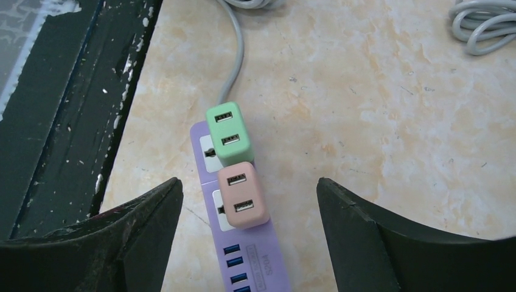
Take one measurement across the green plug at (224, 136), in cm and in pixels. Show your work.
True size ≈ 2.5 cm
Opposite edges: (212, 140), (247, 130)
Size in the image = √((247 - 212)² + (140 - 130)²) = 36 px
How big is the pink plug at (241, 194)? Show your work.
True size ≈ 4.2 cm
Opposite edges: (234, 164), (250, 227)
Size in the image = √((250 - 234)² + (227 - 164)²) = 65 px
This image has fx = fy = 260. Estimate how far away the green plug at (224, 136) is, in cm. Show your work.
Distance from the camera = focal length · true size / size in the image = 260 · 2.5 / 36 = 18.1 cm
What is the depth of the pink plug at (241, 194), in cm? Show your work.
Distance from the camera = focal length · true size / size in the image = 260 · 4.2 / 65 = 16.8 cm
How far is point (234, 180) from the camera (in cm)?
17.6
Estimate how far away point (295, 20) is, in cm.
30.3
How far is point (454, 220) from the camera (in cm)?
24.0
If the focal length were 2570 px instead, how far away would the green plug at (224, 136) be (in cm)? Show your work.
Distance from the camera = focal length · true size / size in the image = 2570 · 2.5 / 36 = 178.5 cm
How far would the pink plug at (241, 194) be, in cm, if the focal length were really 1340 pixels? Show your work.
Distance from the camera = focal length · true size / size in the image = 1340 · 4.2 / 65 = 86.6 cm
